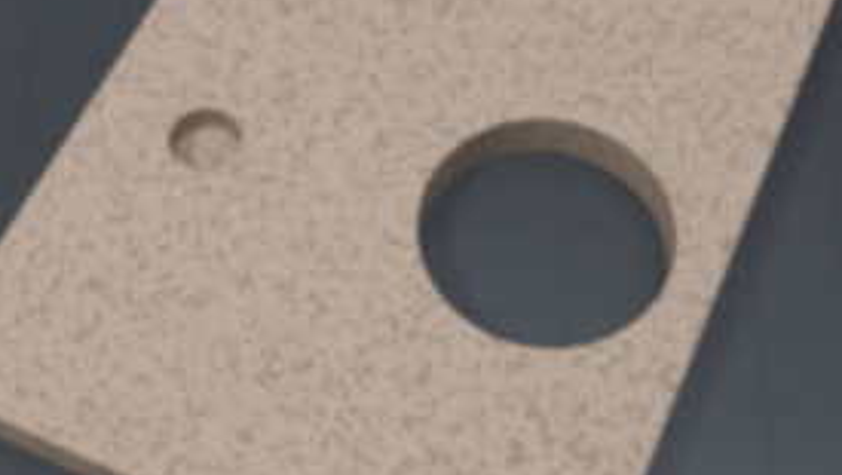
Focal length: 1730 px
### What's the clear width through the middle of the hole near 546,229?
about 5 centimetres

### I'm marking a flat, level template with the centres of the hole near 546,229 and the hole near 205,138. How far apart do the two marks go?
about 6 centimetres

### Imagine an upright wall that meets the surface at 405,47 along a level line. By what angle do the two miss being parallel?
about 90 deg

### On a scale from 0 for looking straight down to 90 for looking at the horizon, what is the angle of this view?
about 28 deg

